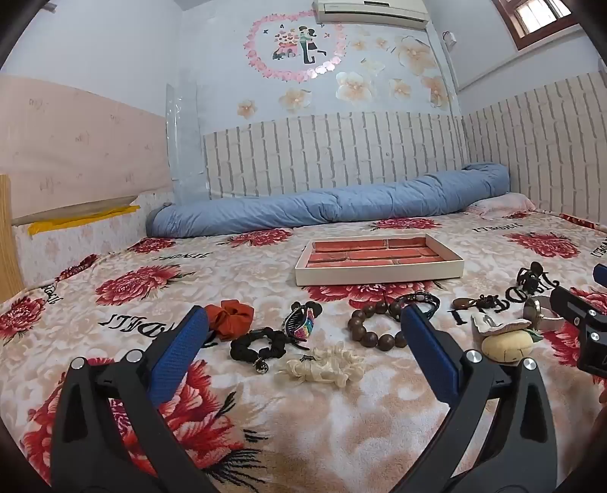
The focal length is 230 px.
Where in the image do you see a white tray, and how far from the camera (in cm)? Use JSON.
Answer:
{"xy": [379, 275], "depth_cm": 40.1}

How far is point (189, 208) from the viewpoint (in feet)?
3.66

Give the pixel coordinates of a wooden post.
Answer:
(8, 235)

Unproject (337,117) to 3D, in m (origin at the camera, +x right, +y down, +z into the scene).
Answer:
(0.211, -0.778, 1.321)

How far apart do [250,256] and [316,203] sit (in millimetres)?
477

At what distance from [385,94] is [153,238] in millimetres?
1660

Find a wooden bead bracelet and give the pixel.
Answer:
(374, 326)

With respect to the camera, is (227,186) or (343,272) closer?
(343,272)

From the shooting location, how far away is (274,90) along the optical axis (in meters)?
1.29

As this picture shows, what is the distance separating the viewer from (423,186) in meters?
1.03

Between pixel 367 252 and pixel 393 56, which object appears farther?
pixel 393 56

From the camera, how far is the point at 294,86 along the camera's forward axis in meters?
1.28

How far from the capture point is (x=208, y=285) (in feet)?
1.53

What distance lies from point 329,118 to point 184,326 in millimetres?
1494

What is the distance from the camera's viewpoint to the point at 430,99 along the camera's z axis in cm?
123.8

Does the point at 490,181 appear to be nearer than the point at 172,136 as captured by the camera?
Yes

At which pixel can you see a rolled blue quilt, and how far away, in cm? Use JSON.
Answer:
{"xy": [334, 205], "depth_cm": 102.3}

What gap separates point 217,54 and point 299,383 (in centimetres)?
192.9

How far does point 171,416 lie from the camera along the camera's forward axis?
14.2cm

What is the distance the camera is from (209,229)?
3.434ft

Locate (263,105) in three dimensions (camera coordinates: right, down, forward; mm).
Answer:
(-261, -877, 1318)
